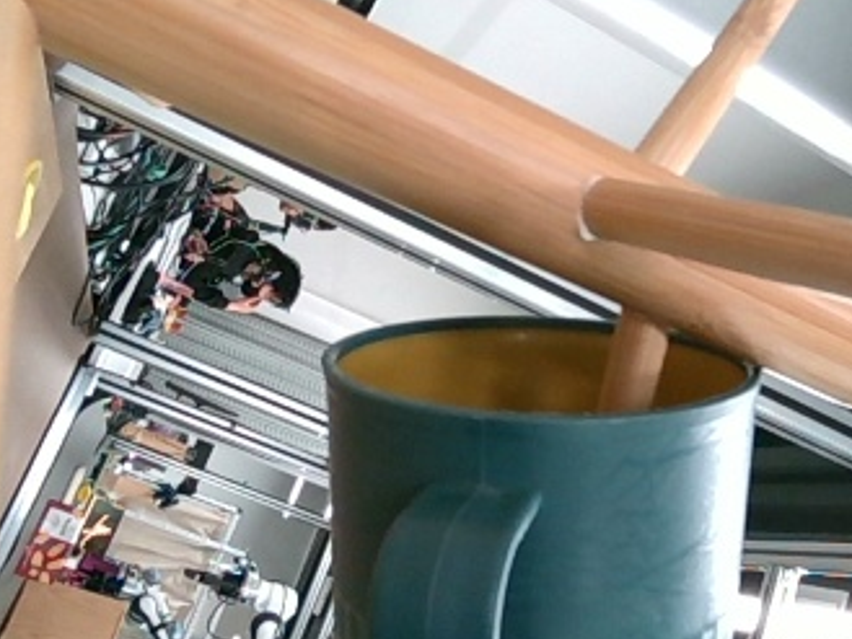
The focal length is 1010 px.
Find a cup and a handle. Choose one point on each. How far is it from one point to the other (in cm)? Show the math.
Cup: pixel (511, 518), depth ≈ 13.7 cm
Handle: pixel (449, 549), depth ≈ 13.4 cm
Difference in the image plane ≈ 0.9 cm
Depth difference = 13.7 - 13.4 = 0.3 cm
Distance = sqrt(difference in the image plane^2 + depth difference^2) = sqrt(0.9^2 + 0.3^2) = 0.9 cm
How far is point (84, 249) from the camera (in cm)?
133.6
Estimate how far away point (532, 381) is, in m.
0.207
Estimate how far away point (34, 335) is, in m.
1.256
